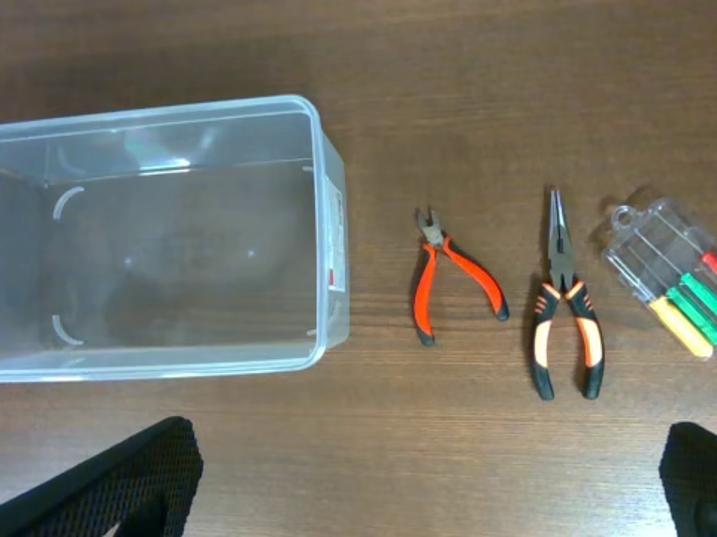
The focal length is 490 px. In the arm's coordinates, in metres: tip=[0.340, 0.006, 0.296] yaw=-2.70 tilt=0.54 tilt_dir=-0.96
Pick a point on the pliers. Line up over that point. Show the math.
Pliers: pixel (436, 237)
Going straight down, the gripper lands at: (471, 347)
Error right in the picture ≈ -0.027 m
Error up in the picture ≈ 0.090 m
Picture right, in the arm's axes = (cos(yaw), sin(yaw)) = (cos(-2.70), sin(-2.70)) = (-0.904, -0.427)
Picture up, in the arm's axes = (-sin(yaw), cos(yaw)) = (0.427, -0.904)
Move = error right × picture right + error up × picture up = -0.027 × (-0.904, -0.427) + 0.090 × (0.427, -0.904) = (0.063, -0.070) m
Goal = tip + move = (0.340, 0.006) + (0.063, -0.070) = (0.403, -0.064) m
Distance to move = √(0.063² + (-0.070)²) = 0.094 m
Lined up before moving (within 0.02 m)? 0.094 ≥ 0.02, so no
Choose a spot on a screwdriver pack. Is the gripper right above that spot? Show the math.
Screwdriver pack: pixel (684, 278)
Going straight down, the gripper lands at: (471, 347)
Error right in the picture ≈ 0.168 m
Error up in the picture ≈ 0.056 m
Picture right, in the arm's axes = (cos(yaw), sin(yaw)) = (cos(-2.70), sin(-2.70)) = (-0.904, -0.427)
Picture up, in the arm's axes = (-sin(yaw), cos(yaw)) = (0.427, -0.904)
Move = error right × picture right + error up × picture up = 0.168 × (-0.904, -0.427) + 0.056 × (0.427, -0.904) = (-0.128, -0.122) m
Goal = tip + move = (0.340, 0.006) + (-0.128, -0.122) = (0.212, -0.116) m
Distance to move = √((-0.128)² + (-0.122)²) = 0.177 m
Lined up (within 0.02 m)? 0.177 ≥ 0.02, so no
